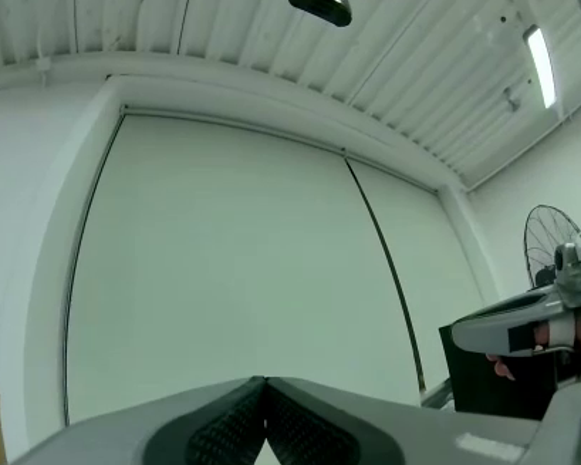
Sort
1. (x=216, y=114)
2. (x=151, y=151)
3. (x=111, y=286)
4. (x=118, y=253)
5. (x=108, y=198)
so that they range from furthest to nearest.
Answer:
(x=216, y=114) > (x=151, y=151) > (x=108, y=198) > (x=118, y=253) > (x=111, y=286)

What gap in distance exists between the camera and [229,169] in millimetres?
1188

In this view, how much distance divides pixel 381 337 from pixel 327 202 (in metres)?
0.89

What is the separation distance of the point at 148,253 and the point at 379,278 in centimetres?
128.3

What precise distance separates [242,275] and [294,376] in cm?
48.0

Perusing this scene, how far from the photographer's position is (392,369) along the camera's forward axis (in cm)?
99.7

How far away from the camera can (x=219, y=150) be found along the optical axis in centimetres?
124.8

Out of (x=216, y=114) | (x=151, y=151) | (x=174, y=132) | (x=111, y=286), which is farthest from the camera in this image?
(x=216, y=114)

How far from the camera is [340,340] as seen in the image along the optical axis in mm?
934

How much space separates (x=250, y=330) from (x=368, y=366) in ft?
2.14

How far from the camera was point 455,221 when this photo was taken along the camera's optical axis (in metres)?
2.58

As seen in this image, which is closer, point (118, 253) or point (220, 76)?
point (118, 253)

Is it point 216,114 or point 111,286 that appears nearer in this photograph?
point 111,286

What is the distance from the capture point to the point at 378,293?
1.23 meters

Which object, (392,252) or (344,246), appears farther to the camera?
(392,252)

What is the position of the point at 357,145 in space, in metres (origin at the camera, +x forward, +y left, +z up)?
(1.963, -0.617, 0.805)

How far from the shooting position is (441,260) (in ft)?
6.26

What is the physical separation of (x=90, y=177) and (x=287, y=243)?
101.2 centimetres

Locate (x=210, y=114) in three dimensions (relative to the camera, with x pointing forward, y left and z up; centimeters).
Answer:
(139.2, 52.8, 84.7)

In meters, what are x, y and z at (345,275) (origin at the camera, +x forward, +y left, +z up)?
(1.173, -0.312, -0.231)

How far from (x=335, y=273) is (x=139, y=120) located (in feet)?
4.94

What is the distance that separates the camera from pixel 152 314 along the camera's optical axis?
2.055 feet

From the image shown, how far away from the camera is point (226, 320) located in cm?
74.5
